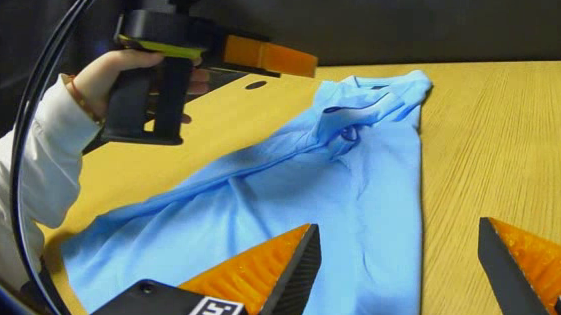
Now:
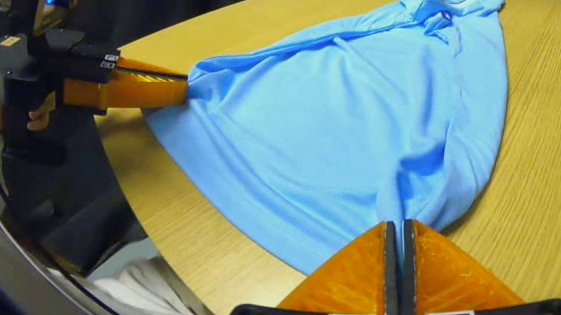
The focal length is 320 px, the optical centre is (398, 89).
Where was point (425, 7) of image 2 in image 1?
[325, 127]
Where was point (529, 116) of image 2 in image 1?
[447, 285]
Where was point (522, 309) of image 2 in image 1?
on the gripper
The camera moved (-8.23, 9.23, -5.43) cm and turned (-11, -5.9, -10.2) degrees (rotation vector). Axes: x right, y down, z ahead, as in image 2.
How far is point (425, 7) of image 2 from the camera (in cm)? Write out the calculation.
Same point in image 1: (325, 127)
Lens distortion: too large to triangulate
Depth ≈ 41.8 cm
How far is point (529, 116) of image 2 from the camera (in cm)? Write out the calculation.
Same point in image 1: (447, 285)
Lens distortion: too large to triangulate
Depth ≈ 25.4 cm
